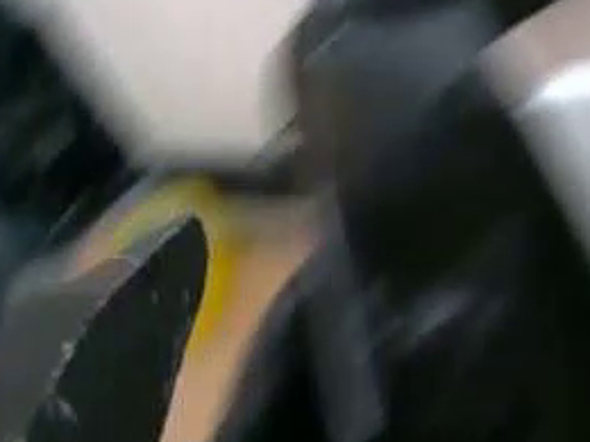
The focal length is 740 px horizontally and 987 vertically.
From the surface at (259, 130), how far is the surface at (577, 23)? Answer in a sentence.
Between the surface at (259, 130) and the surface at (577, 23), the distance is 34.5 centimeters.
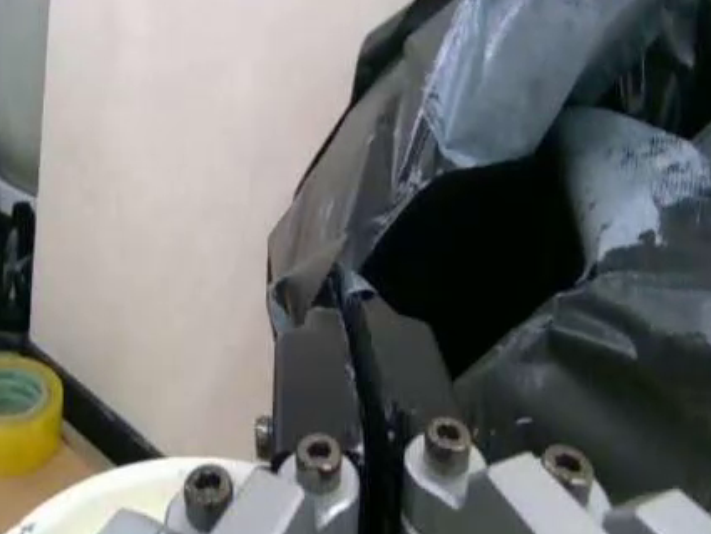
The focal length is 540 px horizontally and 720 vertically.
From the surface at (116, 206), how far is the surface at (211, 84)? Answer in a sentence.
Between the surface at (116, 206) and the surface at (211, 84), the distance is 18.6 centimeters.
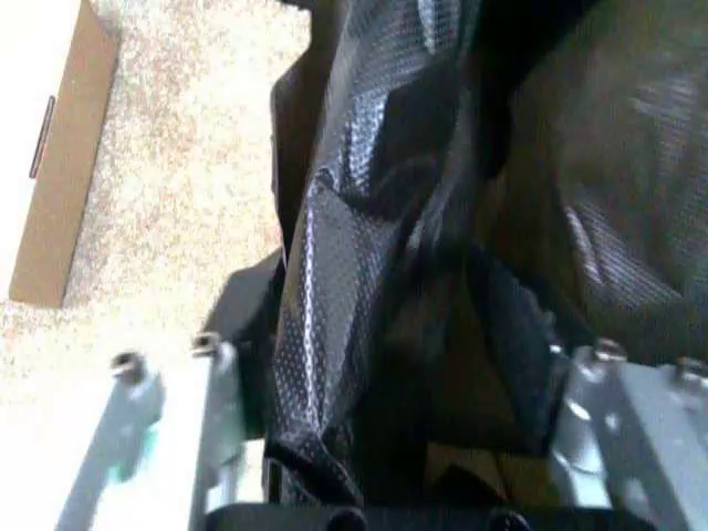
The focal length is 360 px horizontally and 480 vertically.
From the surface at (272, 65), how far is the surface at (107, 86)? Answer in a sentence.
Between the surface at (272, 65) and the surface at (107, 86), the distance is 14.8 centimeters.
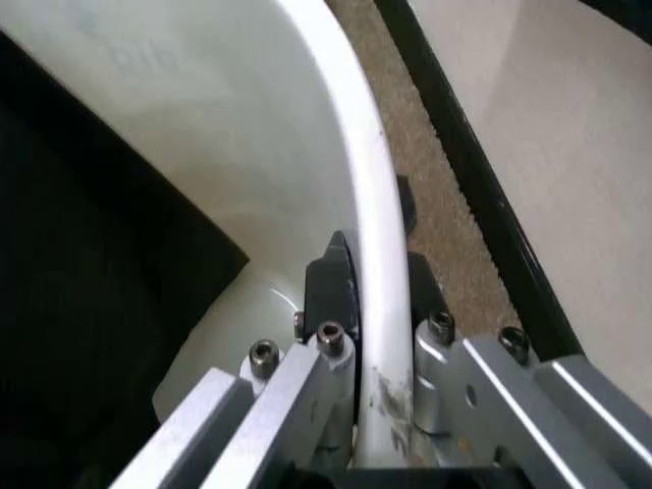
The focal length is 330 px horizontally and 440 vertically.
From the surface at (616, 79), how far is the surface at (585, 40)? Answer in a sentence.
Between the surface at (616, 79) and the surface at (585, 40), the distance is 2.7 centimeters.
